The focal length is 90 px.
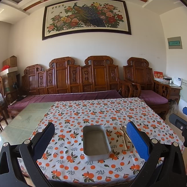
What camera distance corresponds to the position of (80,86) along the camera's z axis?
157.8 centimetres

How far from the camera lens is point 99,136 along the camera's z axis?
0.468 m

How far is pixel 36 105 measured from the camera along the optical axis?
870 mm

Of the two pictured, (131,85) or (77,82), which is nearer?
(131,85)

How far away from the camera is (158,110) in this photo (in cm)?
108.2

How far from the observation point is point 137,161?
280 mm

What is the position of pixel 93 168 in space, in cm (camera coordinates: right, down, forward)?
(0.5, 32.0, 27.7)

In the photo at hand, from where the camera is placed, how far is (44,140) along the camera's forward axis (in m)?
0.077

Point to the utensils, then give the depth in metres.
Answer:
(124, 142), 0.406 metres

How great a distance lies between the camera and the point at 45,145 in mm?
76

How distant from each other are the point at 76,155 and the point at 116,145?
209mm

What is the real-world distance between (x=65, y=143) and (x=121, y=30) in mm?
1938

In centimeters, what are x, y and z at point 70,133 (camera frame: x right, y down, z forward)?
(-14.4, 24.7, 50.1)

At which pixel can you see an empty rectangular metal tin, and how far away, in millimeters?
(96,141), 430 millimeters

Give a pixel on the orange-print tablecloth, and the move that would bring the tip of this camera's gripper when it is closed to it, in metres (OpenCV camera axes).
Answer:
(91, 109), offset (-0.018, 0.101, 0.646)

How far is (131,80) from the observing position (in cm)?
158.6

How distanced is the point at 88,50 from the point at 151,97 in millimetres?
1354

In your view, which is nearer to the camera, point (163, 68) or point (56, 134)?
point (56, 134)

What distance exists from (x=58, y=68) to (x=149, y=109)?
1.594m

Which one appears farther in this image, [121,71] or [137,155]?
[121,71]
